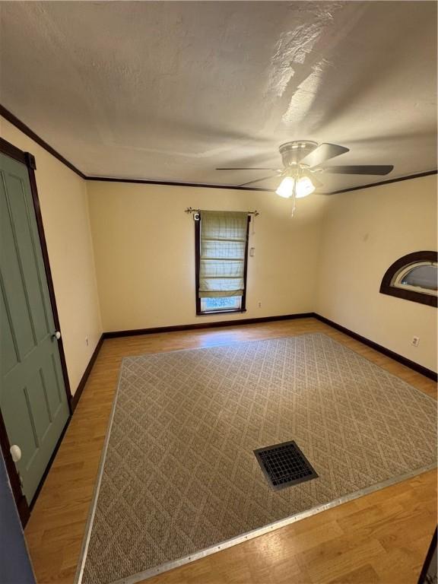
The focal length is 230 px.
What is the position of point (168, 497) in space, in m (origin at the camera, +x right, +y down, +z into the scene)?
(-0.32, 1.31, 1.47)

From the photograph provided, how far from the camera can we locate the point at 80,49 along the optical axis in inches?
36.3

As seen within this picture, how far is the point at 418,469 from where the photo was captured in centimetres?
167

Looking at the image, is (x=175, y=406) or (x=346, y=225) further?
(x=346, y=225)

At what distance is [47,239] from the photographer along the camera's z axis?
1855mm

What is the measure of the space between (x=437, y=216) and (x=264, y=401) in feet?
9.16

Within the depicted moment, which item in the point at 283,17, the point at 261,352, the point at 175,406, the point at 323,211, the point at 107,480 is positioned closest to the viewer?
the point at 283,17

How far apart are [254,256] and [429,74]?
9.81ft

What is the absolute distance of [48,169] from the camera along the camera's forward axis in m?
1.94

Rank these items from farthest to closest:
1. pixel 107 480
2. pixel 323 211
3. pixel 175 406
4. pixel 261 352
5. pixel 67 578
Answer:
pixel 323 211 > pixel 261 352 > pixel 175 406 > pixel 107 480 > pixel 67 578

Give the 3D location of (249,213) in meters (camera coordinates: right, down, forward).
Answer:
(0.48, -1.27, 3.73)

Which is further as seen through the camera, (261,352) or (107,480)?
(261,352)

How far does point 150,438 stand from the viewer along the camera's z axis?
1889 mm

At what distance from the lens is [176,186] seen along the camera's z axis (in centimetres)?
338

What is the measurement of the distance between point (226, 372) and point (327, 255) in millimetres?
2860

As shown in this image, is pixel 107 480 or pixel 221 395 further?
pixel 221 395

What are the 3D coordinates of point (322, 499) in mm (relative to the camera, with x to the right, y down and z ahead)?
(659, 1329, 1481)

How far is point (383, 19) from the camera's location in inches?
30.7

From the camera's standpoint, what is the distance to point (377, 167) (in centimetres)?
166

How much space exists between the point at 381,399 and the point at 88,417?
2.85m

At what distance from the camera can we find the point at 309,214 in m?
4.12

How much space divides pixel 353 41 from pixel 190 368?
9.44 feet

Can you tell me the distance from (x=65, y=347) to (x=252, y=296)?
2920 mm
